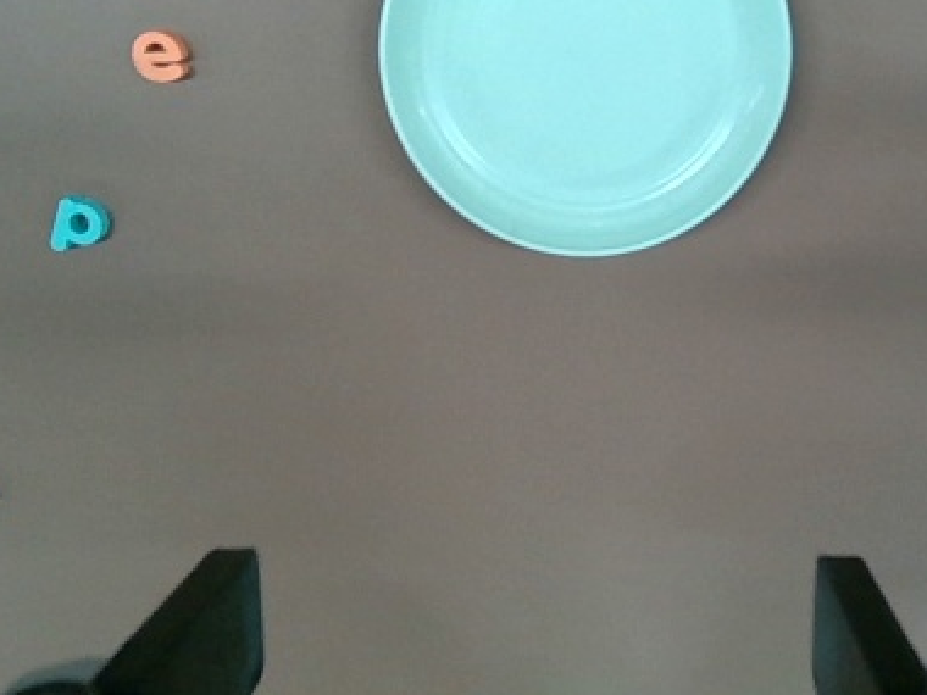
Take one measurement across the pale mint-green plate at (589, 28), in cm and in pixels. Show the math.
Real span ~ 19.8 cm
Edge pixels: (381, 49), (791, 49)
Span in pixels = 791 - 381 = 410 px
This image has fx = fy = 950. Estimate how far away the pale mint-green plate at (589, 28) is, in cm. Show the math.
Depth = focal length * real span / span in pixels = 950 * 19.8 / 410 = 45.9 cm
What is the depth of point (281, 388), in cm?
54.5
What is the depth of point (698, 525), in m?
0.572
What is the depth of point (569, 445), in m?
0.554
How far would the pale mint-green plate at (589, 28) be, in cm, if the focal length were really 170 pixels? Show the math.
Depth = focal length * real span / span in pixels = 170 * 19.8 / 410 = 8.2 cm
